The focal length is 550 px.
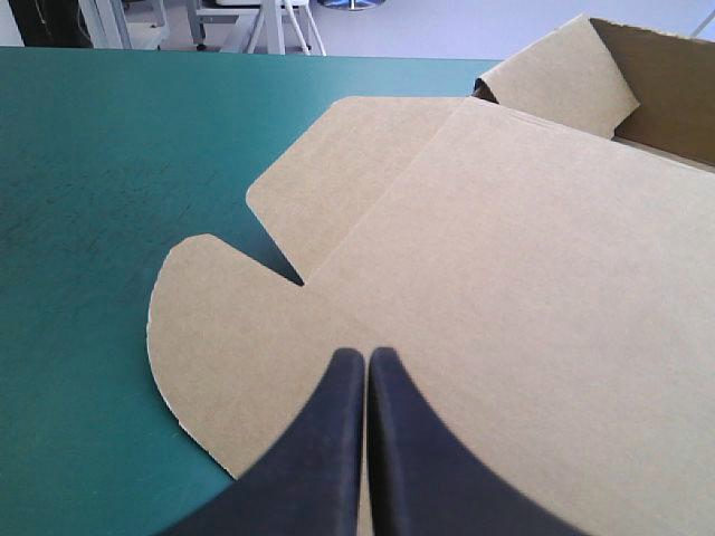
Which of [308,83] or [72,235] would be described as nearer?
[72,235]

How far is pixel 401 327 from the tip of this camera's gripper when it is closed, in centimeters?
18.2

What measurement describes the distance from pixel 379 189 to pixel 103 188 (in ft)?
0.85

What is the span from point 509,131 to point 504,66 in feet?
0.26

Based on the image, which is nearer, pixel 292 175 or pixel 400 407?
pixel 400 407

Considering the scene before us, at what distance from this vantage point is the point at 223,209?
45.1 cm

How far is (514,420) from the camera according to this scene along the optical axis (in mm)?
265

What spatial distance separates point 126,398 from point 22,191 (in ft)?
0.83

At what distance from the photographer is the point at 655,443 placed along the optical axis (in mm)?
244

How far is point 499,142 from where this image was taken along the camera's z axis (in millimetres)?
357

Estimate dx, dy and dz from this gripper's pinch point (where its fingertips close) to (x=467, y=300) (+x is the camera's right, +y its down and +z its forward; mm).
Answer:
(59, 0, 179)

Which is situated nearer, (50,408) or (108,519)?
(108,519)

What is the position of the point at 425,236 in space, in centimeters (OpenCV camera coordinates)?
(4.1, -0.3, 33.0)

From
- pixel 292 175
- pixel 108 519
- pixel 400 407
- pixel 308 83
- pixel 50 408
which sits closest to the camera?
pixel 400 407

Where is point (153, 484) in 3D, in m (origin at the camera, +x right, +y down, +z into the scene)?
(-0.099, 0.119, 0.273)

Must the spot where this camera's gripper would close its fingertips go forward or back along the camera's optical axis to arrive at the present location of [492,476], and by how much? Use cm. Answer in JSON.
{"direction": "back", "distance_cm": 4.9}

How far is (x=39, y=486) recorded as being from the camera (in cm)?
27.1

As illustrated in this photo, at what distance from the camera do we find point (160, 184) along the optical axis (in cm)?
47.8

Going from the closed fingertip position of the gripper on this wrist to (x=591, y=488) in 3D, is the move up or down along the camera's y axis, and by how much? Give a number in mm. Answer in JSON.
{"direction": "down", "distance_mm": 74}

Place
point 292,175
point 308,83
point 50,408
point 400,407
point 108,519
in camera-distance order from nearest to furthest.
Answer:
point 400,407 → point 108,519 → point 50,408 → point 292,175 → point 308,83

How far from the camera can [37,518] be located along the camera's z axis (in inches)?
10.18

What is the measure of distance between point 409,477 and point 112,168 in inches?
19.37

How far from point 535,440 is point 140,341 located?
0.770 ft

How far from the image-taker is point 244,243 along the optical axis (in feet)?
1.37

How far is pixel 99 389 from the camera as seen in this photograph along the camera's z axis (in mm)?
316

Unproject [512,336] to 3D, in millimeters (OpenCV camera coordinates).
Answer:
(80, 49, 285)

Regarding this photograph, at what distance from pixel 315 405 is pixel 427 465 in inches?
0.94
